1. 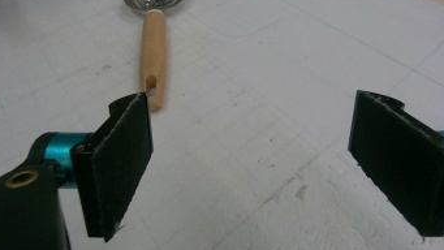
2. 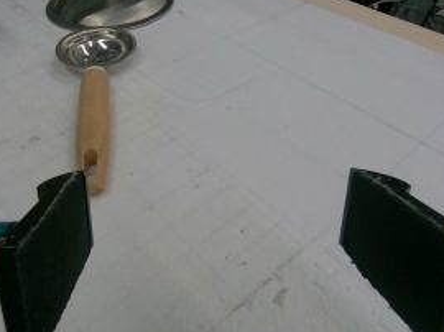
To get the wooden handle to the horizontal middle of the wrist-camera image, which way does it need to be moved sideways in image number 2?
right
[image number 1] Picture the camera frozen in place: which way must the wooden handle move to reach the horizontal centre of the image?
right
